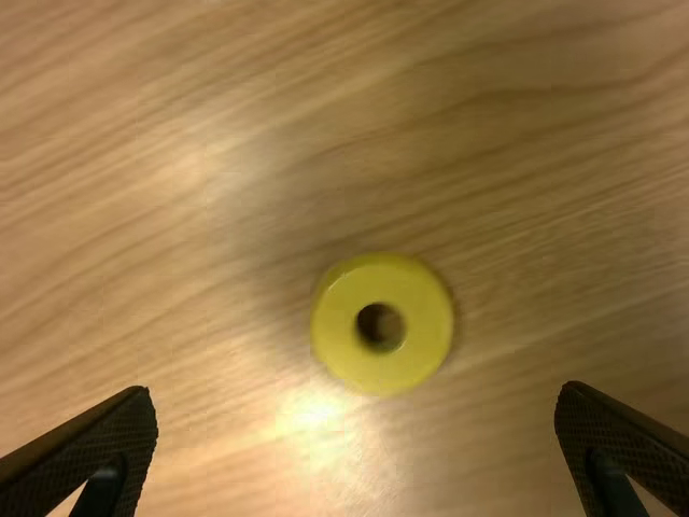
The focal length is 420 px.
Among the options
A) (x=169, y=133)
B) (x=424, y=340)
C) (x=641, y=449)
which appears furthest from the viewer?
(x=169, y=133)

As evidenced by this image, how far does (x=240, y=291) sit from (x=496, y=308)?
0.09 metres

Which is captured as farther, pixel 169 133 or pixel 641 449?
pixel 169 133

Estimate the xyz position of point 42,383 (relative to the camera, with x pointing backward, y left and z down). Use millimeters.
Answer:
(-164, 120, 50)

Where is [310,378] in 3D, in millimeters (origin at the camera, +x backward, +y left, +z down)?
(-156, 14, 45)

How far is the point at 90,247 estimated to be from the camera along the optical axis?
0.519ft

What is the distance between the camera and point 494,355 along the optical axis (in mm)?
151

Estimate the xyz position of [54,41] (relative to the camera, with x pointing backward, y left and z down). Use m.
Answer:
(-0.153, 0.108, -0.079)

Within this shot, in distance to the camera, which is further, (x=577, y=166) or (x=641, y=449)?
(x=577, y=166)

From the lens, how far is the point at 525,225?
5.81 inches

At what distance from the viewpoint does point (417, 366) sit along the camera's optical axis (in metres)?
0.13

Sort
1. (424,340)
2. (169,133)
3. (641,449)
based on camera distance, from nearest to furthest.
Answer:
(641,449) → (424,340) → (169,133)

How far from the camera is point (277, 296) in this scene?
0.15m

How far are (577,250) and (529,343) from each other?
3.7 cm

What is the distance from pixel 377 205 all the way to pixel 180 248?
0.244ft

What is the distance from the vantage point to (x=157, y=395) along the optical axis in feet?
0.53

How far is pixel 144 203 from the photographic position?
0.510 ft

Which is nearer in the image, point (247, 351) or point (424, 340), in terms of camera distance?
point (424, 340)

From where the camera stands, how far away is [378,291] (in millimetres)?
133

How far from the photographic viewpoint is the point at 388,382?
0.14 m

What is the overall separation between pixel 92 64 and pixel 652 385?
23.4 cm

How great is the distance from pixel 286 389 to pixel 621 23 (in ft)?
0.57

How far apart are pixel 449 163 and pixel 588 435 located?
10.0cm
